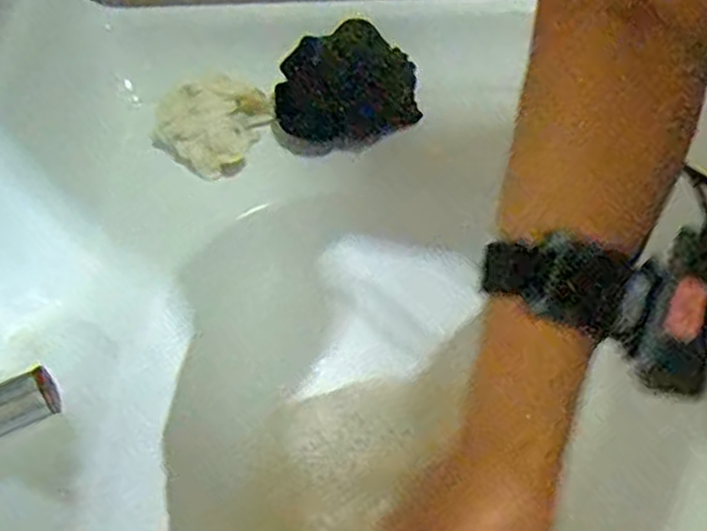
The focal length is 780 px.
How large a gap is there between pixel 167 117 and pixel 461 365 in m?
0.255

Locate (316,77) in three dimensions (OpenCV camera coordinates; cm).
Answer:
(-2.5, -12.8, 53.3)

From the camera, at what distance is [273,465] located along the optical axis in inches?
19.37

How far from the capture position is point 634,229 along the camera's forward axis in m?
0.341

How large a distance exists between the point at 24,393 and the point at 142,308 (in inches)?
8.99

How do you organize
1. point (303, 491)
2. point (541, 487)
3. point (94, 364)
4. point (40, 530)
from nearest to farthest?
1. point (541, 487)
2. point (40, 530)
3. point (94, 364)
4. point (303, 491)

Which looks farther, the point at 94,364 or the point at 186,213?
the point at 186,213

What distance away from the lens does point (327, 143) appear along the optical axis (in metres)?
0.537

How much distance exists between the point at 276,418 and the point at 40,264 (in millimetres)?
171

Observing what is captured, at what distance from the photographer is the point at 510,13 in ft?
1.726

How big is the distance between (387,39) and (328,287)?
0.574 feet

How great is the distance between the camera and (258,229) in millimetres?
505

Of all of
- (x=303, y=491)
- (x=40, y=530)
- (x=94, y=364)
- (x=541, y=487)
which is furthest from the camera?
(x=303, y=491)

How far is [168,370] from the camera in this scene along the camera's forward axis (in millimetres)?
462

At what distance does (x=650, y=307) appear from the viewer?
0.323m

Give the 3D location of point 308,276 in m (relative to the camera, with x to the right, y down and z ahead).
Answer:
(-0.029, 0.007, 0.509)

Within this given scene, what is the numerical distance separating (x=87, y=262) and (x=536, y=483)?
11.43 inches

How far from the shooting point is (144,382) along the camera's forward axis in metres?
0.453

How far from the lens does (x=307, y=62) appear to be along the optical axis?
1.741ft

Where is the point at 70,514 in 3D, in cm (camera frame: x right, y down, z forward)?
(-14.5, 12.8, 41.1)

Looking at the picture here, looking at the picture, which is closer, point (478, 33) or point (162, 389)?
point (162, 389)

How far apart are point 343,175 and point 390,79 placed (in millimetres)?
75

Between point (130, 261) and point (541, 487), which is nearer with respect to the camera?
point (541, 487)
